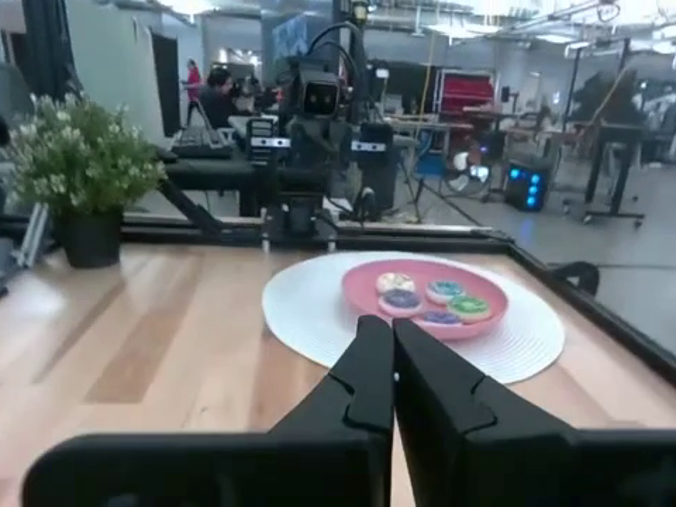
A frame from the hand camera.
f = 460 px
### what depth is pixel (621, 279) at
roughly 291.2 cm

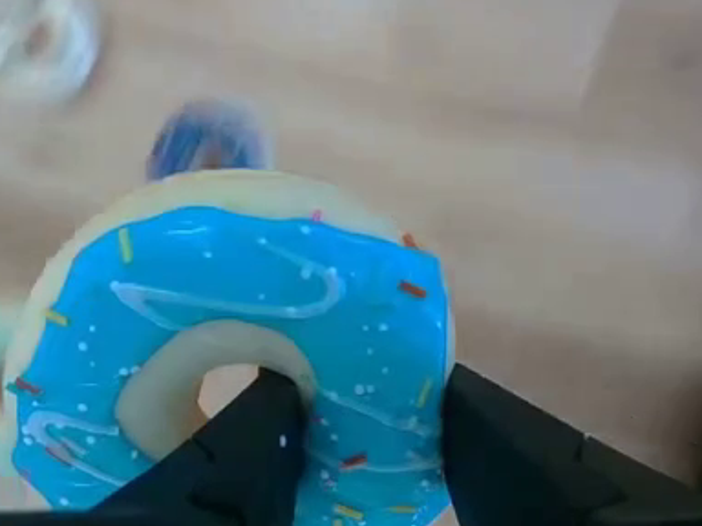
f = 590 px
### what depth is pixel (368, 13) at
roughly 23.6 cm

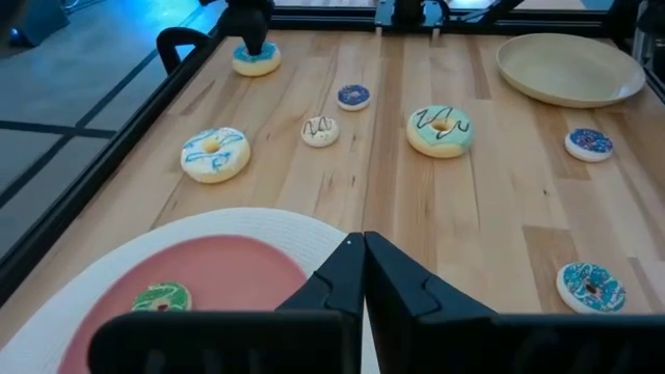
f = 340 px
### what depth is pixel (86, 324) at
roughly 26.3 cm

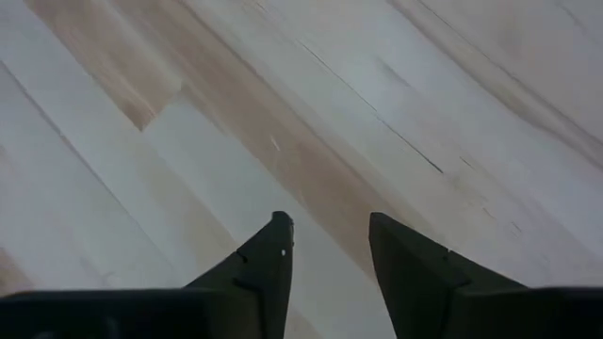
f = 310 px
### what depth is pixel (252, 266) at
roughly 6.7 cm

